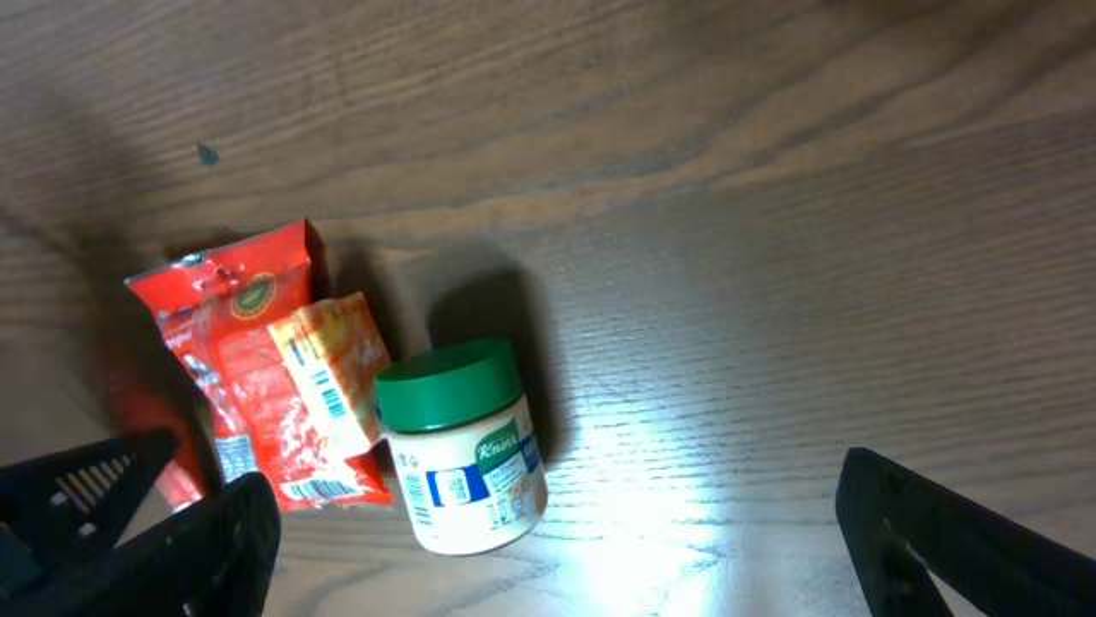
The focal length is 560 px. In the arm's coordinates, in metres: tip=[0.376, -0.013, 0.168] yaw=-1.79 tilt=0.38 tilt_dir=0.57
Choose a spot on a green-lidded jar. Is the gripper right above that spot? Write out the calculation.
Green-lidded jar: at (451, 393)
Spot straight below the gripper: (647, 320)
Error right in the image ≈ -0.075 m
Error up in the image ≈ -0.024 m
Image right, in the arm's axes = (cos(yaw), sin(yaw)) = (cos(-1.79), sin(-1.79)) = (-0.217, -0.976)
Image up, in the arm's axes = (-sin(yaw), cos(yaw)) = (0.976, -0.217)
Move = error right × image right + error up × image up = -0.075 × (-0.217, -0.976) + (-0.024) × (0.976, -0.217) = (-0.007, 0.078) m
Target = tip + move = (0.376, -0.013) + (-0.007, 0.078) = (0.369, 0.065) m
Distance to move = √((-0.007)² + 0.078²) = 0.078 m
Lined up (within 0.02 m)? 0.078 ≥ 0.02, so no
